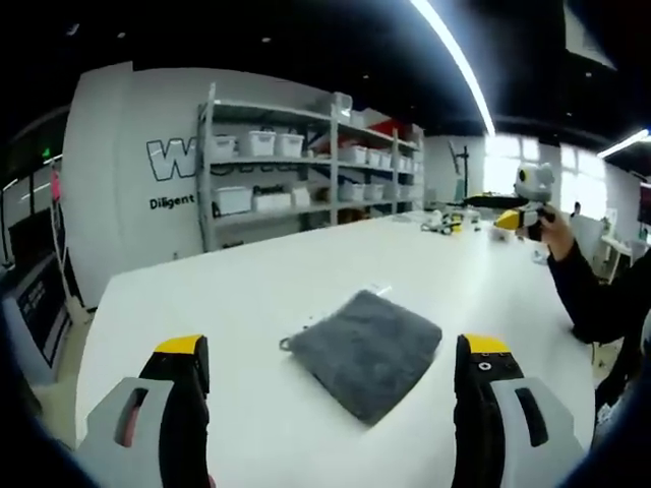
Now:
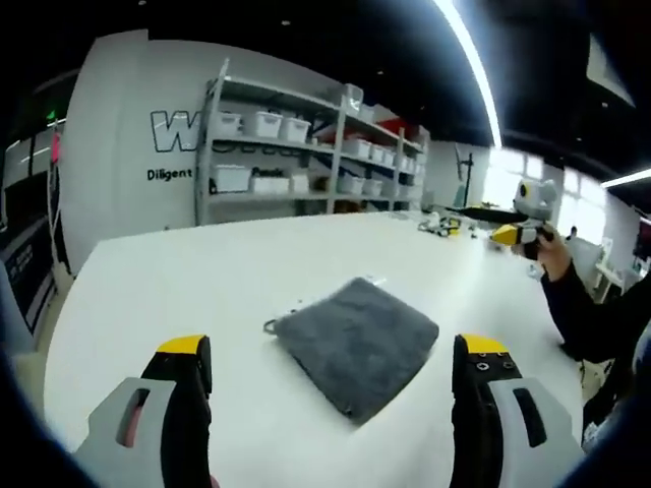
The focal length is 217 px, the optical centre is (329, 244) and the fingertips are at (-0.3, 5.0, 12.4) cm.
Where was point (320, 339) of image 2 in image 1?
[330, 352]
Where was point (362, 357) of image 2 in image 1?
[368, 366]
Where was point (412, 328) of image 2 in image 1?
[415, 334]
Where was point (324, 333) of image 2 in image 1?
[334, 347]
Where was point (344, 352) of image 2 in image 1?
[352, 363]
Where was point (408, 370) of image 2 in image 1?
[412, 373]
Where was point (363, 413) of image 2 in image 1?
[373, 414]
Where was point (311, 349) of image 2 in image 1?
[323, 362]
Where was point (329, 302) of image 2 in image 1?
[336, 317]
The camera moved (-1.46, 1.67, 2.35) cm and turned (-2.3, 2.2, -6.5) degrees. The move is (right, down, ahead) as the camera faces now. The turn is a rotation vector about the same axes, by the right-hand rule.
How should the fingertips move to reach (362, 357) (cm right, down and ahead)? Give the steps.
Same point in image 1: (368, 366)
Lens distortion: large, but it has little effect on this depth
Without the rotation = (368, 366) rotated by (2.3, -2.2, 6.5) degrees = (346, 357)
Disparity in x = 346 - 362 = -16 px
Pixels from centre = 346 - 329 = 17 px
Depth = (focal length × move right - pixels from centre × move ahead) / disparity = (217 × (-1.46) - 17 × 2.35) / (-16) = (-316.82 - 39.95) / (-16) = -356.77 / (-16) = 22.3 cm
Right of the camera ≈ 3.8 cm
Down from the camera ≈ 13.1 cm
From the fingertips = (right, down, depth) - fingertips = (3.8, 13.1, 22.3) - (-0.3, 5.0, 12.4) = (4.1, 8.1, 9.9) cm
Between the fingers? no
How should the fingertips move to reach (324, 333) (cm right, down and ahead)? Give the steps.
Same point in image 1: (334, 347)
Lens distortion: small
Without the rotation = (334, 347) rotated by (2.3, -2.2, 6.5) degrees = (315, 336)
Disparity in x = 315 - 324 = -9 px, too small to triangulate
Depth ≈ 26.7 cm
Right of the camera ≈ -0.6 cm
Down from the camera ≈ 11.8 cm
From the fingertips = (right, down, depth) - fingertips = (-0.6, 11.8, 26.7) - (-0.3, 5.0, 12.4) = (-0.3, 6.8, 14.3) cm
Between the fingers? no
